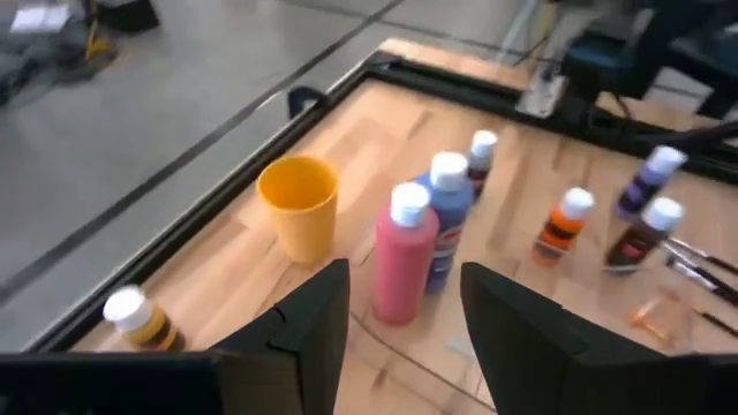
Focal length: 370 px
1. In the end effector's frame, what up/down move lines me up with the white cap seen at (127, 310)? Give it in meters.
Down: 0.113 meters
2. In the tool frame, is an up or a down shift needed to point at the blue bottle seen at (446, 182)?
Down
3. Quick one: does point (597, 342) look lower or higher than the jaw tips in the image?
Lower
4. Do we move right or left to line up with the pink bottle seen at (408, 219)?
Right
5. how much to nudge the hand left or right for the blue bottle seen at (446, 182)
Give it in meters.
Right: 0.049 meters
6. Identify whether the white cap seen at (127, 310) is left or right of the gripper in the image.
Left
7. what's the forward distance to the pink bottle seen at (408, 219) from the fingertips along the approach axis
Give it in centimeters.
16.3 centimeters
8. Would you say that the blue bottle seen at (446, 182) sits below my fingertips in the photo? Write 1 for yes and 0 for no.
0
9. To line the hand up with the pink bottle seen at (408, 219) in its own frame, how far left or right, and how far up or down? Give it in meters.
Right: 0.016 meters; down: 0.046 meters
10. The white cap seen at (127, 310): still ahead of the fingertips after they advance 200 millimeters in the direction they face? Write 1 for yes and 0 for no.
0
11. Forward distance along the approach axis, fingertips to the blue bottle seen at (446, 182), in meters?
0.192 meters
